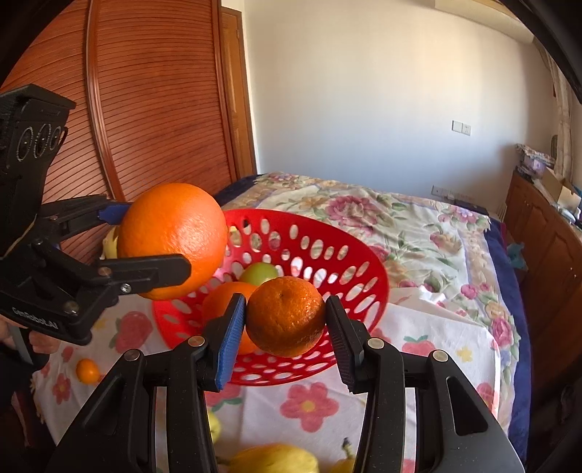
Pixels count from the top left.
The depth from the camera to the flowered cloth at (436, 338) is twenty-two centimetres.
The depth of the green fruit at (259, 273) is twenty-eight centimetres.
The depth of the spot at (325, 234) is twenty-nine centimetres.
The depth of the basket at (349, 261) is twenty-six centimetres.
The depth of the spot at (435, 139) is one hundred thirty-seven centimetres.
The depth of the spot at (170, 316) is nineteen centimetres.
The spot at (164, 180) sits eighty-seven centimetres from the camera.
